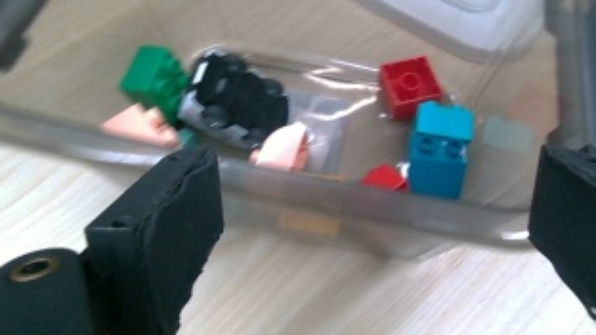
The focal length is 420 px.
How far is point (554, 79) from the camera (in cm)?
16.8
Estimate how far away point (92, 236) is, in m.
0.065
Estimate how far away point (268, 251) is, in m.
0.242
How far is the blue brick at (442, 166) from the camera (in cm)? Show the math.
Actual span ~ 3.0 cm
Opposite edges: (412, 162), (465, 170)
Apparent span = sqrt((465 - 412)**2 + (170 - 162)**2) = 54 px
Distance = focal length * actual span / apparent span = 420 * 3.0 / 54 = 23.3 cm
